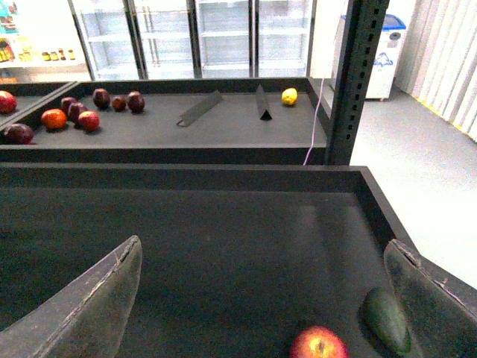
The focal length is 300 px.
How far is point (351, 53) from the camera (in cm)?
64.1
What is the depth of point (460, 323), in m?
0.070
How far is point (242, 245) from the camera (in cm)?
63.6
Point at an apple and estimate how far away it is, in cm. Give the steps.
Pixel: (319, 344)
Edge pixels: (294, 341), (342, 341)
Apparent size = 342 − 294 = 48 px
True size ≈ 6.9 cm
Distance = focal length × true size ÷ apparent size = 300 × 6.9 ÷ 48 = 43.1 cm
